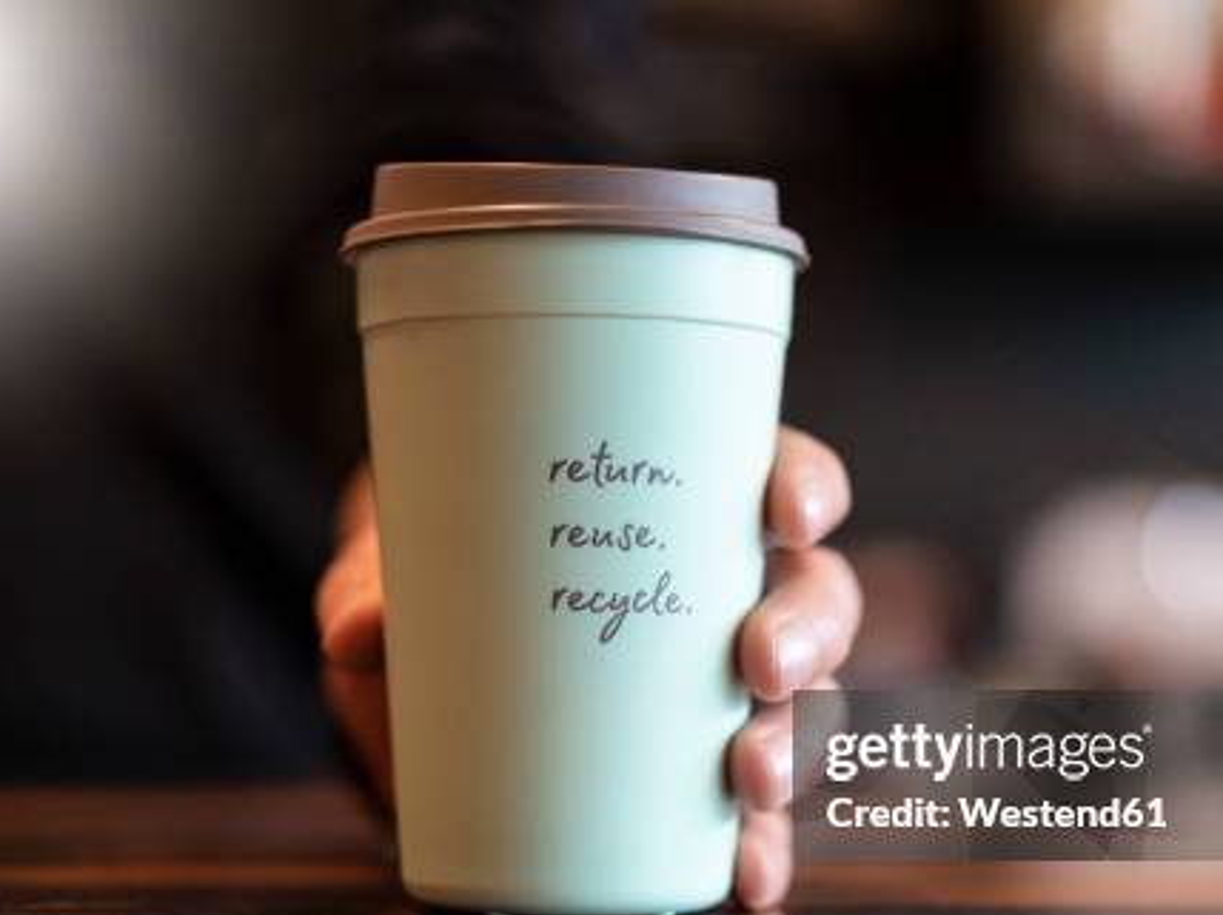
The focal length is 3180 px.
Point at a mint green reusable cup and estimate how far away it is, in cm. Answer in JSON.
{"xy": [568, 517], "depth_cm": 62.1}
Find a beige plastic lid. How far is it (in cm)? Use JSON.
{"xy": [568, 203], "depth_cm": 61.4}
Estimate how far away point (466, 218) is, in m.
0.620
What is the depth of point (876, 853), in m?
0.751
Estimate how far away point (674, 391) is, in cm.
62.3
